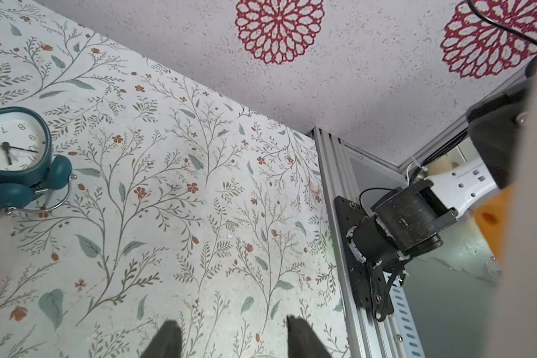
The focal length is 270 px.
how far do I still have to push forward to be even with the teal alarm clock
7 inches or so.

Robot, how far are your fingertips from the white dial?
About 12 inches straight-line.

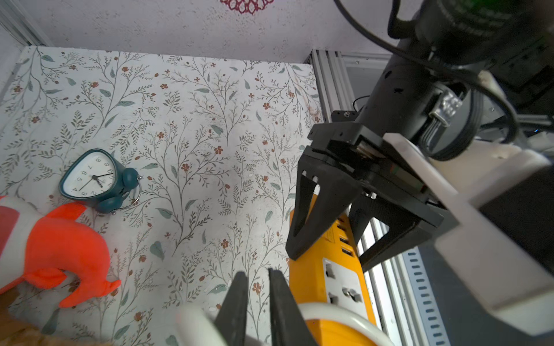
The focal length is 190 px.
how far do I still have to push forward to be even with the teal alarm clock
8 inches or so.

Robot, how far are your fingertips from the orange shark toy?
About 13 inches straight-line.

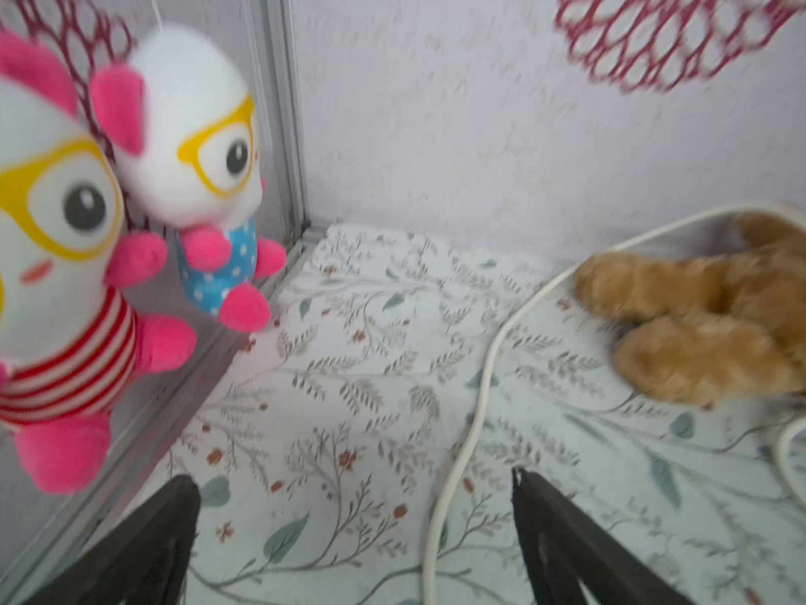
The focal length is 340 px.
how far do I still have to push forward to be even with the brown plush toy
6 inches or so.

